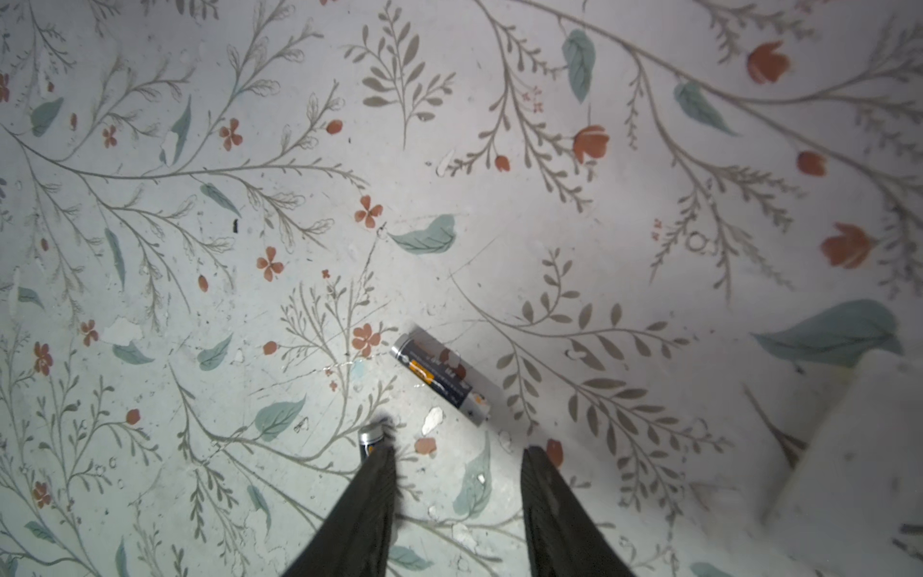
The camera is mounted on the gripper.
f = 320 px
Are my finger tips less than 8 centimeters off from the small dark silver-ended cylindrical battery near x=370, y=433? Yes.
